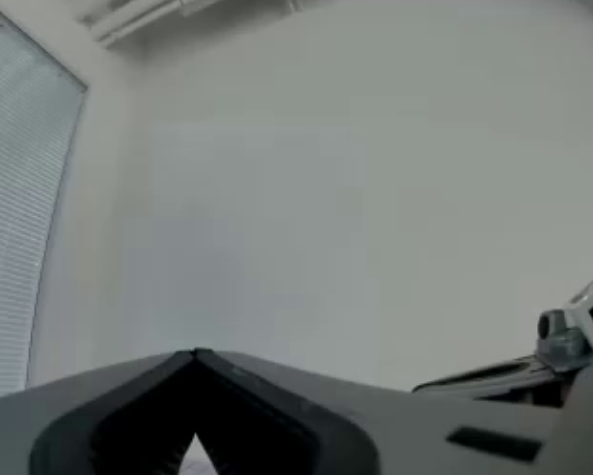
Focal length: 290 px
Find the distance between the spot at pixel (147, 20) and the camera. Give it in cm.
115.5 cm
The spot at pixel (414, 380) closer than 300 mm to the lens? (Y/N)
N
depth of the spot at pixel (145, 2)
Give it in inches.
41.7 in
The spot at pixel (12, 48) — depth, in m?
0.634 m
